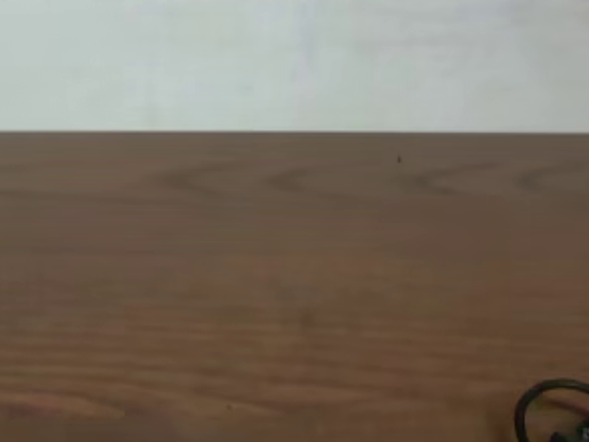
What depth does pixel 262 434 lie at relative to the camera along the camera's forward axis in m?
0.305

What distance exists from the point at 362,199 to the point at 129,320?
0.214 m

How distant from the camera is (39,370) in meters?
0.333

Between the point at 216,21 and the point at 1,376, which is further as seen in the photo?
the point at 216,21

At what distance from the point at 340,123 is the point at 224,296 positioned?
26.8cm

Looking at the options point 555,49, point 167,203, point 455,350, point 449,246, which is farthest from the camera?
point 555,49

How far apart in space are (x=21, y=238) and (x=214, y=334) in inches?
6.81

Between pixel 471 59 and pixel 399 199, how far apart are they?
173 millimetres

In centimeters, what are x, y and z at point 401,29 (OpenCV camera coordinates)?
(9.1, -16.7, 57.8)

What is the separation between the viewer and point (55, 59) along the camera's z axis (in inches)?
21.83

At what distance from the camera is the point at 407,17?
57.3 centimetres

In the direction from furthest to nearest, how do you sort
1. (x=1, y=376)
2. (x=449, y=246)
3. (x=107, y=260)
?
(x=449, y=246), (x=107, y=260), (x=1, y=376)

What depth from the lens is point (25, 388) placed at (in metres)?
0.323

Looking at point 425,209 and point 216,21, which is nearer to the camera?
point 425,209

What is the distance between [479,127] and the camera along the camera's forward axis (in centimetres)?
63.1

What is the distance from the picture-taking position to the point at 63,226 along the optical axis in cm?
45.9

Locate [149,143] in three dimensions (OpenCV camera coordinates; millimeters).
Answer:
(-131, -69, 582)

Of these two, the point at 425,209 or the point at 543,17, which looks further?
the point at 543,17

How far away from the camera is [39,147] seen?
0.566 metres

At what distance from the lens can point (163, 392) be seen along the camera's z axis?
325mm

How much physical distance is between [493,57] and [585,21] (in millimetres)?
85

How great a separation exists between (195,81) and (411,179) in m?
0.207

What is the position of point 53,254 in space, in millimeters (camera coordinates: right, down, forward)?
(-162, 22, 429)
